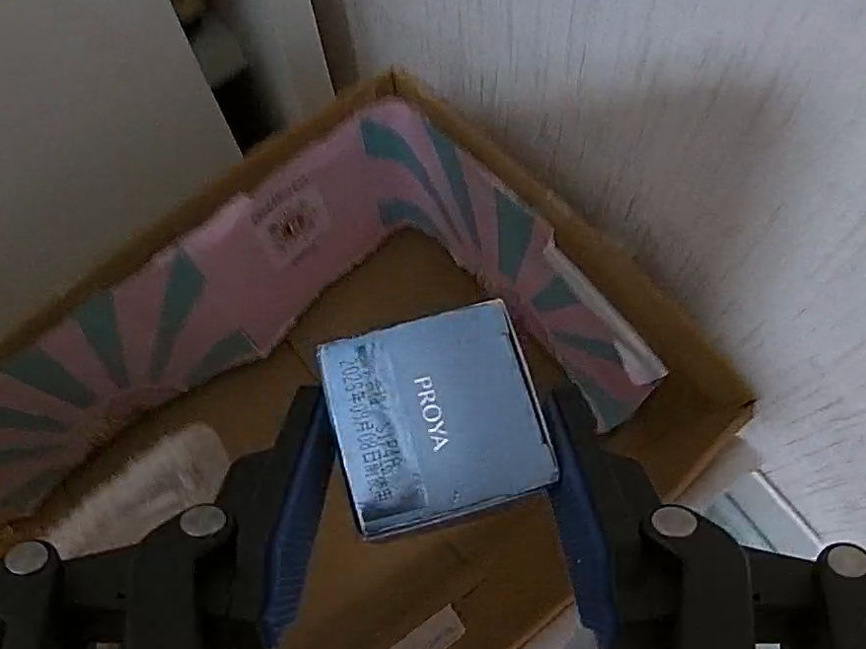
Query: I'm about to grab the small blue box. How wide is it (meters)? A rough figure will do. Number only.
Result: 0.04
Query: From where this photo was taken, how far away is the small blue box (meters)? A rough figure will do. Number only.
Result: 0.10
